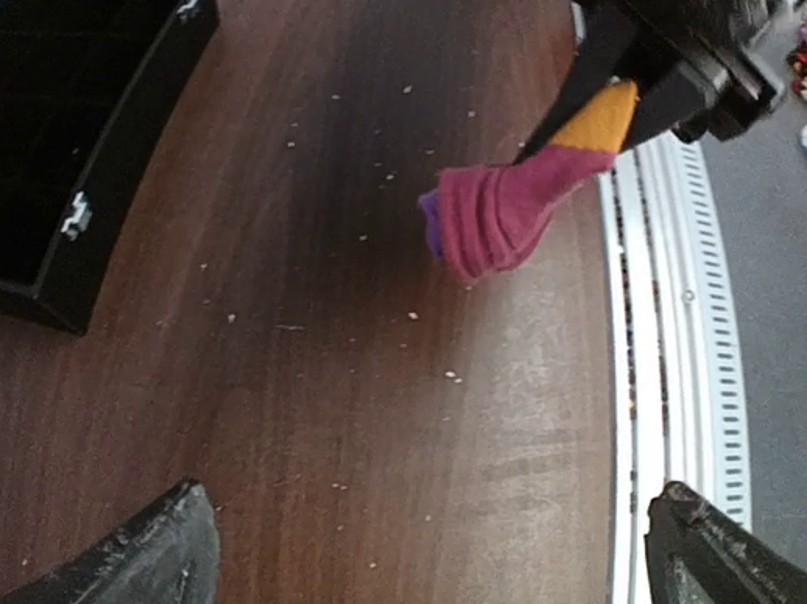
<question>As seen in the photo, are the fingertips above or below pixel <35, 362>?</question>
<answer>Below.</answer>
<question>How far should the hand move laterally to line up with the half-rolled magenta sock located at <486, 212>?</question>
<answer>Right by 22 millimeters.</answer>
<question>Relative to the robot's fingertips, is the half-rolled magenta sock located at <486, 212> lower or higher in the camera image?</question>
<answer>Higher.</answer>
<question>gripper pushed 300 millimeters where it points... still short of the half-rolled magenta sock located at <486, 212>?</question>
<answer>No.</answer>
